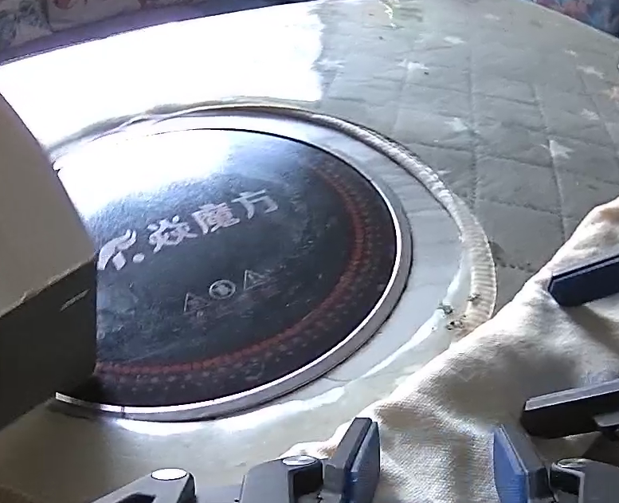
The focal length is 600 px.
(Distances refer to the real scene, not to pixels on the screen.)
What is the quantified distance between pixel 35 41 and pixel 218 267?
1.662 meters

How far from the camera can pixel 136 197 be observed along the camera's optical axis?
32.1cm

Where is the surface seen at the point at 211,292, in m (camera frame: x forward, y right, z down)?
(0.261, -0.043, 0.017)

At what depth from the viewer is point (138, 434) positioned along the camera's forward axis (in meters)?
0.202

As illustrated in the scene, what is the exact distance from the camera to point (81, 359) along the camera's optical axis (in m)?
0.209

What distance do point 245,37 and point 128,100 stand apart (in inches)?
6.01

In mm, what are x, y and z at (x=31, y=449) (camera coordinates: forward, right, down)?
(194, -104, 68)

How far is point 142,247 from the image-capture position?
28.6 centimetres

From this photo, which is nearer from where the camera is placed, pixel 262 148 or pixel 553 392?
pixel 553 392

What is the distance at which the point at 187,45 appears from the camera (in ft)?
1.705

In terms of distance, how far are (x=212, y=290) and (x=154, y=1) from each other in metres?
1.737

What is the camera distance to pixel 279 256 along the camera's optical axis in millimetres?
281

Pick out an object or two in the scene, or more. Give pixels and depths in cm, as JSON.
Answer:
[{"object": "cream shopping bag", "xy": [523, 357], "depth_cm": 19.1}, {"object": "quilted desk", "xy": [479, 106], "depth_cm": 41.8}]

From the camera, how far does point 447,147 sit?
364mm

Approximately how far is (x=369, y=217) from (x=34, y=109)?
28.8 cm

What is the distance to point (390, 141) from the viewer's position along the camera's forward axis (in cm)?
37.0

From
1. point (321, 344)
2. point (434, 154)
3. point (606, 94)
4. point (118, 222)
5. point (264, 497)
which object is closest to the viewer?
point (264, 497)

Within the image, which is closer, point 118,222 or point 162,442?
point 162,442
